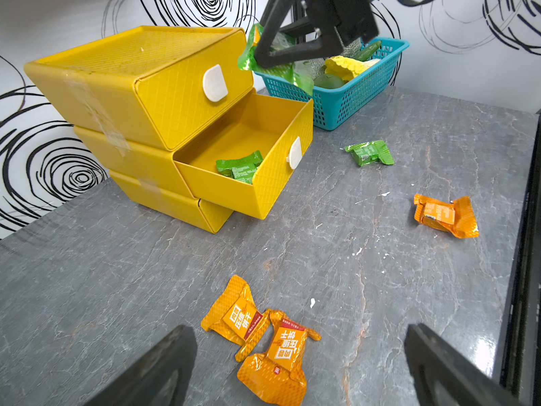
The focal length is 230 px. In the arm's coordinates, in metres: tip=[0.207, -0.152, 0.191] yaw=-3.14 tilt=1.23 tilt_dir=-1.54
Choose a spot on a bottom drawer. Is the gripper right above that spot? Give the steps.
Bottom drawer: pixel (196, 212)
Spot straight below the gripper: (312, 394)
Error right in the picture ≈ -0.163 m
Error up in the picture ≈ 0.194 m
Picture right, in the arm's axes = (cos(yaw), sin(yaw)) = (cos(-3.14), sin(-3.14)) = (-1.000, -0.002)
Picture up, in the arm's axes = (-sin(yaw), cos(yaw)) = (0.002, -1.000)
Move = error right × picture right + error up × picture up = -0.163 × (-1.000, -0.002) + 0.194 × (0.002, -1.000) = (0.163, -0.194) m
Goal = tip + move = (0.207, -0.152) + (0.163, -0.194) = (0.370, -0.346) m
Length of the move = √(0.163² + (-0.194)²) = 0.253 m
Lined up (within 0.02 m)? 0.253 ≥ 0.02, so no
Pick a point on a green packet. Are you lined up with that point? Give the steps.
Green packet: pixel (372, 151)
Spot straight below the gripper: (312, 394)
Error right in the picture ≈ 0.135 m
Error up in the picture ≈ 0.359 m
Picture right, in the arm's axes = (cos(yaw), sin(yaw)) = (cos(-3.14), sin(-3.14)) = (-1.000, -0.002)
Picture up, in the arm's axes = (-sin(yaw), cos(yaw)) = (0.002, -1.000)
Move = error right × picture right + error up × picture up = 0.135 × (-1.000, -0.002) + 0.359 × (0.002, -1.000) = (-0.134, -0.359) m
Goal = tip + move = (0.207, -0.152) + (-0.134, -0.359) = (0.073, -0.511) m
Length of the move = √((-0.134)² + (-0.359)²) = 0.383 m
Lined up (within 0.02 m)? 0.383 ≥ 0.02, so no
